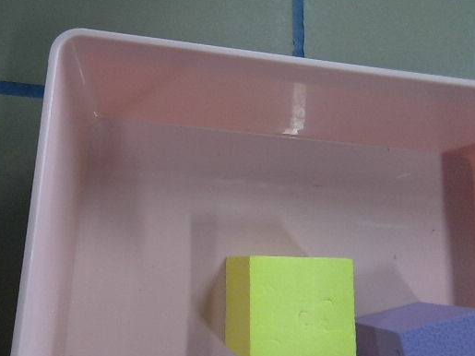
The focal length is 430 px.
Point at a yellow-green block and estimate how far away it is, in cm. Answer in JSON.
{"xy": [289, 316], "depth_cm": 24.7}
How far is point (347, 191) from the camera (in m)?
0.327
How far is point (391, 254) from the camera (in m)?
0.323
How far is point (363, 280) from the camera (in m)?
0.317
